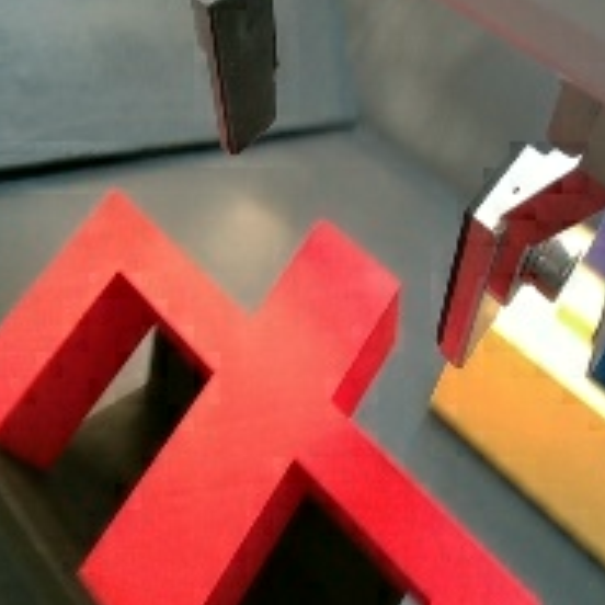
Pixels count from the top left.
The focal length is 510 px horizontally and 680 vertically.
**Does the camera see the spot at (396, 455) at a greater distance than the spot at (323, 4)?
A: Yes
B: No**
B

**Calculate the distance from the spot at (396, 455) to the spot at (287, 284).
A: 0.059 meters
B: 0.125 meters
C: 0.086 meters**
B

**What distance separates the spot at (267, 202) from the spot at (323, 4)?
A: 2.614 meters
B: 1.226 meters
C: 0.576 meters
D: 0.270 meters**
D

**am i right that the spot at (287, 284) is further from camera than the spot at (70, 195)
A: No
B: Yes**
A

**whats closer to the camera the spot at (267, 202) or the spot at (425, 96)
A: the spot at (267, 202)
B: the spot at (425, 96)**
A

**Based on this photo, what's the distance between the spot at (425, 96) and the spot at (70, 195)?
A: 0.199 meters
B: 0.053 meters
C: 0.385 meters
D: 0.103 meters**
C

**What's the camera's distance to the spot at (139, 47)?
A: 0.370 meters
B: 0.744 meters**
A

